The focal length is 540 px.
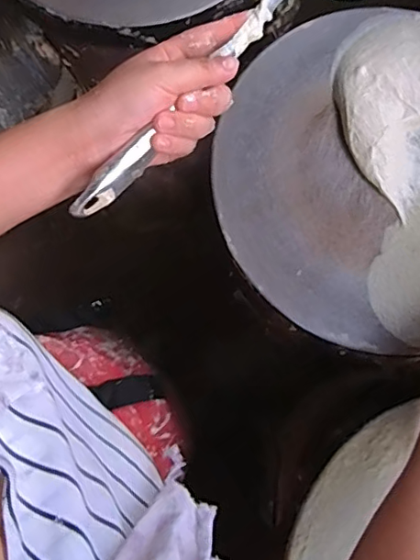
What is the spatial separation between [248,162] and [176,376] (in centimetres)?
97.1

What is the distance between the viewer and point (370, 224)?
0.53 m

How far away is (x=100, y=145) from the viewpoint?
354mm

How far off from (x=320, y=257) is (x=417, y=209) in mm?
111

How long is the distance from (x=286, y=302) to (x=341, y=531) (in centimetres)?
20.9

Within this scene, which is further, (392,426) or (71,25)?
(71,25)

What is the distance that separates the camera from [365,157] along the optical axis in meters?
0.52

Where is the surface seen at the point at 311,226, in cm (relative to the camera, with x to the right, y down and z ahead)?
(10.3, -5.5, 53.0)

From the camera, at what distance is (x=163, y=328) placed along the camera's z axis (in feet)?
4.84

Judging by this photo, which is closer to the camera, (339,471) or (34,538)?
(34,538)

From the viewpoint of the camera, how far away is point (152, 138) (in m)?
0.35

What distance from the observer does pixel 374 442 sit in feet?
1.66

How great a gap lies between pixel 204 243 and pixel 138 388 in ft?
2.97

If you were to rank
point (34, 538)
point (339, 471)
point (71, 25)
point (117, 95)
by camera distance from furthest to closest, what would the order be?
point (71, 25)
point (339, 471)
point (117, 95)
point (34, 538)

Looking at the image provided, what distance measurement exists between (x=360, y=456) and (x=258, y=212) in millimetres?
250

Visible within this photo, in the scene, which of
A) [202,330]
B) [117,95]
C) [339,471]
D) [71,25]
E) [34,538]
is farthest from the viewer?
[202,330]

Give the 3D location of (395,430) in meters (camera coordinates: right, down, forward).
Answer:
(0.175, 0.138, 0.506)

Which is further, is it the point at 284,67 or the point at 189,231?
the point at 189,231

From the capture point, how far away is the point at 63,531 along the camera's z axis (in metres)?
0.27

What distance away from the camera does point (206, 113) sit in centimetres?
36.0

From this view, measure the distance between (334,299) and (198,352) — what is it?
3.093 ft

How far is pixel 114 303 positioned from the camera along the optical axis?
1.49 metres

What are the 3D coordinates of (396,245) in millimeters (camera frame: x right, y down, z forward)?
(187, -35, 521)
